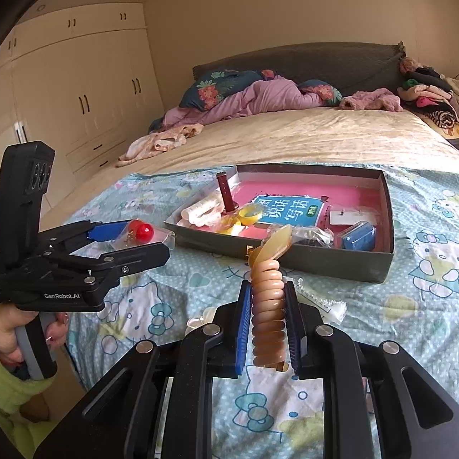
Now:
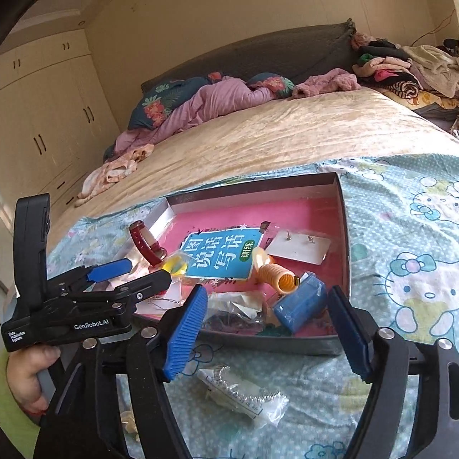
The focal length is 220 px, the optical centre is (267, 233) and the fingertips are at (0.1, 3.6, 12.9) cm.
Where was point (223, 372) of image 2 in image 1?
[300, 281]
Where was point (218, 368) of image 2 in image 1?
[296, 278]
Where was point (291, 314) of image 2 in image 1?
[355, 243]
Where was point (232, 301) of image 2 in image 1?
[313, 230]
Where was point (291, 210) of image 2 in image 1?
[344, 192]
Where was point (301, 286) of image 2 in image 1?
[360, 228]
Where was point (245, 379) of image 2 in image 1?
[315, 290]
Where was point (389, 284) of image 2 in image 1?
[415, 244]
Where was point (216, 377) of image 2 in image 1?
[295, 283]
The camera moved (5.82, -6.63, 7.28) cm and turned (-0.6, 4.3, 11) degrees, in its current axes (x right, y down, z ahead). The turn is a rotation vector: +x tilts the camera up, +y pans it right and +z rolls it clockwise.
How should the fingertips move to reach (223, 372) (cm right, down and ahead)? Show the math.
Match in image 1: (300, 281)
Lens distortion: too large to triangulate
Depth by eye: about 14.1 cm
Right of the camera: about -3.3 cm
Down from the camera: about 10.5 cm
From the fingertips = (right, down, depth) - fingertips = (-3.3, 10.5, 14.1) - (0.1, 3.6, 12.9) = (-3.4, 6.9, 1.2) cm
Would the fingertips close on that exact spot? no
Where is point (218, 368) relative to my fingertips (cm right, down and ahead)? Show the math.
Match in image 1: (296, 278)
Lens distortion: too large to triangulate
Depth by eye: about 14.4 cm
Right of the camera: about -3.7 cm
Down from the camera: about 10.4 cm
From the fingertips = (right, down, depth) - fingertips = (-3.7, 10.4, 14.4) - (0.1, 3.6, 12.9) = (-3.8, 6.8, 1.5) cm
Would the fingertips close on that exact spot? no
